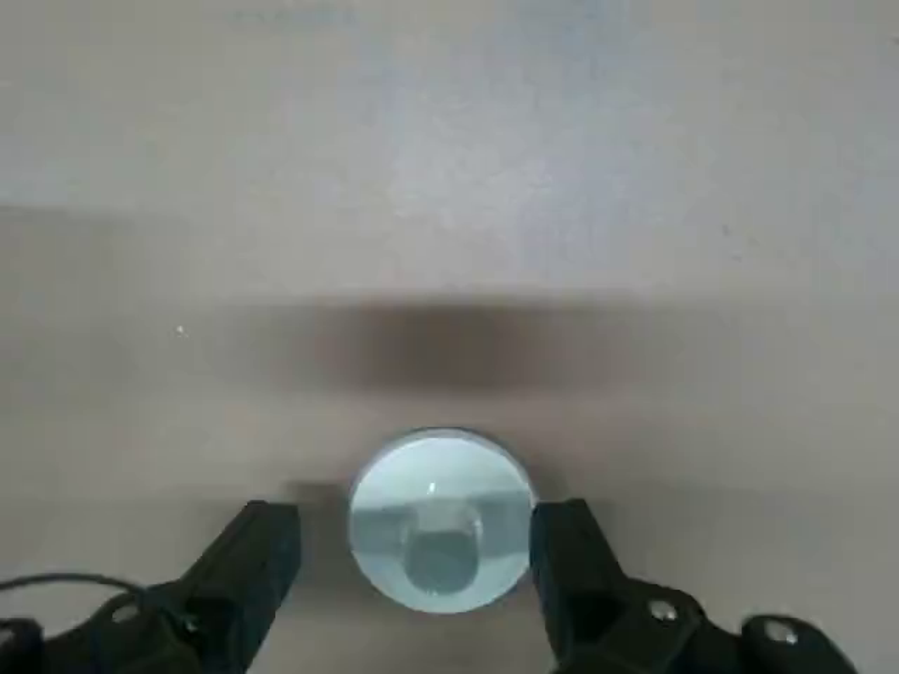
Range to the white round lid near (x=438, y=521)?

The white round lid near (x=438, y=521) sits about 6.7 in away.

